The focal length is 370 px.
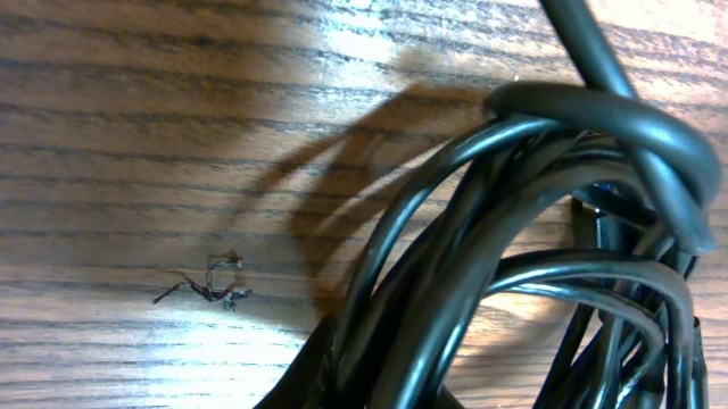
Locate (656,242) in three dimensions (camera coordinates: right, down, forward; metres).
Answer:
(0.066, 0.008, 0.083)

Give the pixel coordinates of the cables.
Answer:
(615,114)

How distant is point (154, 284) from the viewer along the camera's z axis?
0.076 metres

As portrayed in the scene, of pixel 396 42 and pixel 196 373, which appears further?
pixel 196 373

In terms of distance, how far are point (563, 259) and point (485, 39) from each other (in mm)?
45

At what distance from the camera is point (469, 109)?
0.077 meters

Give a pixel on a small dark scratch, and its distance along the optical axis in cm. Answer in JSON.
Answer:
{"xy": [208, 289], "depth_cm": 8.0}

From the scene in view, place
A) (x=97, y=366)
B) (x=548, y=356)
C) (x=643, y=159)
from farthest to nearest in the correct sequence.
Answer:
(x=548, y=356) → (x=97, y=366) → (x=643, y=159)

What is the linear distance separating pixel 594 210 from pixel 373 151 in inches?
2.50

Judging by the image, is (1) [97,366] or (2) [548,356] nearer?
(1) [97,366]

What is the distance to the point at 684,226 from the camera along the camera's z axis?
66mm

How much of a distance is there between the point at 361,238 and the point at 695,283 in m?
0.136

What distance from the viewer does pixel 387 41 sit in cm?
6.6

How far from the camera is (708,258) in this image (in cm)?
13.0

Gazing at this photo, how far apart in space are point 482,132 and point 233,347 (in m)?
0.075

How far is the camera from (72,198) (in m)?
0.064

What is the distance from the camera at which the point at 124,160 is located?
0.209 feet

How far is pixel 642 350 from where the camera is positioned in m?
0.105

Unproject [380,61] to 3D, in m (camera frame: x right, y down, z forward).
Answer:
(0.003, -0.026, 0.068)
